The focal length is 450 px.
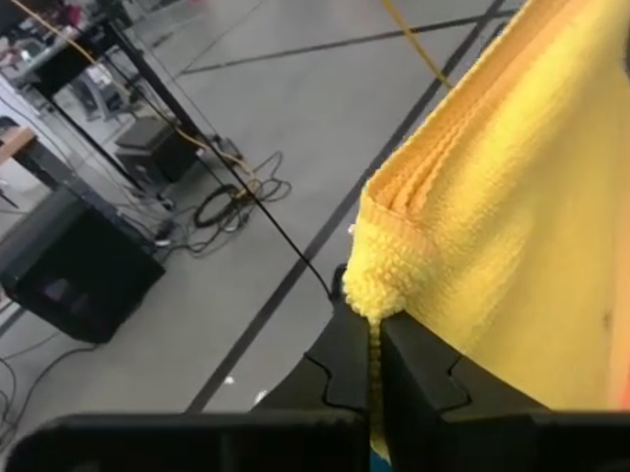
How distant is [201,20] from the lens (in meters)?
4.097

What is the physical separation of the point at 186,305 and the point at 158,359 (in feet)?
0.880

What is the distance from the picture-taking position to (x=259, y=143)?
2668 millimetres

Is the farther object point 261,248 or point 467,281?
point 261,248

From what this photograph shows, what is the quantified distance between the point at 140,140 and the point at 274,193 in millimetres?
970

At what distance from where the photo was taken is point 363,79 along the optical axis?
8.387ft

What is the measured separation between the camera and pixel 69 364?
2.219m

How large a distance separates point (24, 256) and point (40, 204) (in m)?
0.406

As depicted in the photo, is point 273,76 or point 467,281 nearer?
point 467,281

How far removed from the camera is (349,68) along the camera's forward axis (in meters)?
2.741

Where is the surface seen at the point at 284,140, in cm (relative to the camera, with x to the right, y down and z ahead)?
(-17.0, -53.8, 254.9)

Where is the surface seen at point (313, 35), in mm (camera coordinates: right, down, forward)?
(-8, -1489, 3348)

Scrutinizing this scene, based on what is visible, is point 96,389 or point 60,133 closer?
point 96,389

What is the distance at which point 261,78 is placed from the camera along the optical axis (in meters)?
3.322

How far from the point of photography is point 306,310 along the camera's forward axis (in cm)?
164.6

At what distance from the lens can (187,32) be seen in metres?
4.012

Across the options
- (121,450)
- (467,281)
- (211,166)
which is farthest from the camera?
(211,166)

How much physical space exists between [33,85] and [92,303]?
3.639 feet

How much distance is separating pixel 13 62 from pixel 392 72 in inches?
75.40

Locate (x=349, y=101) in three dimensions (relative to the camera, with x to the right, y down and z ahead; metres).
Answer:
(0.192, -0.737, 2.472)

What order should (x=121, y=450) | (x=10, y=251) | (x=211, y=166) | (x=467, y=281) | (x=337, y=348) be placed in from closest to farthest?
(x=121, y=450) < (x=337, y=348) < (x=467, y=281) < (x=10, y=251) < (x=211, y=166)

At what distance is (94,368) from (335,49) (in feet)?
7.900

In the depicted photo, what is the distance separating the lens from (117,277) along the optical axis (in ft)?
7.427
